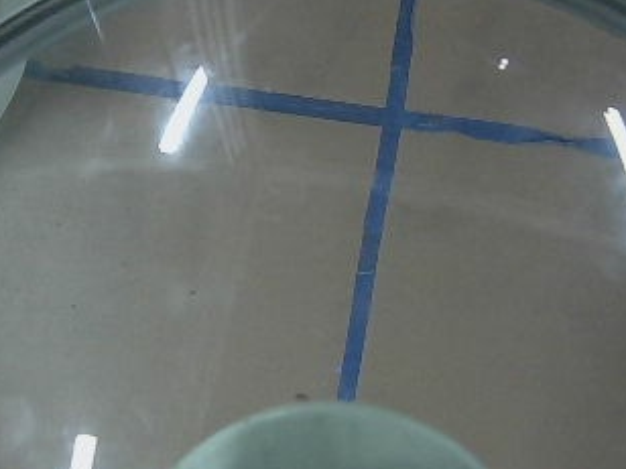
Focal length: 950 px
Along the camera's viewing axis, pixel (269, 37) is 0.49 m out.
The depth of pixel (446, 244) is 0.51 m.
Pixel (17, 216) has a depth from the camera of 0.47 m.
